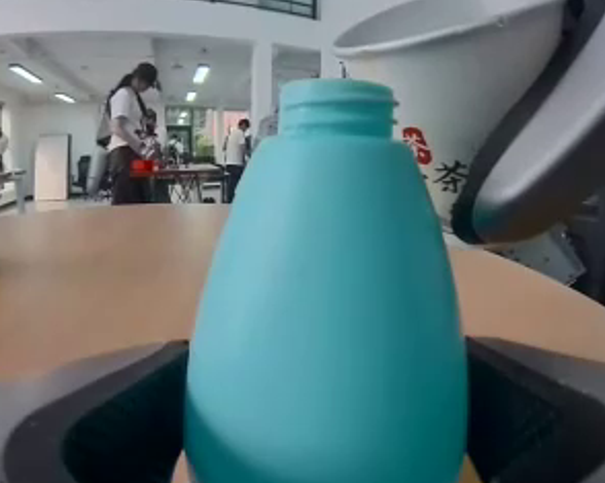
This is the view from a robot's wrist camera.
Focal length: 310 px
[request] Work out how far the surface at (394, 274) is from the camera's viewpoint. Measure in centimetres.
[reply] approx. 6.6 cm
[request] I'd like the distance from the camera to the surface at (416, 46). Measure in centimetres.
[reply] approx. 6.0 cm
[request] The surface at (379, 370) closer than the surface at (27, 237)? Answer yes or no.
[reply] yes
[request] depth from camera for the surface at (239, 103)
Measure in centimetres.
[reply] approx. 478.6 cm
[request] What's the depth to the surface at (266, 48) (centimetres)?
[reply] approx. 337.4 cm
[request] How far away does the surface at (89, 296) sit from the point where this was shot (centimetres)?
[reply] approx. 25.1 cm
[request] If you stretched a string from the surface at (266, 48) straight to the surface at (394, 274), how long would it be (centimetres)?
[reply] approx. 411.4 cm
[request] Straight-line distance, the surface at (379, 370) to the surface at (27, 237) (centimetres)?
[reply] approx. 54.5 cm
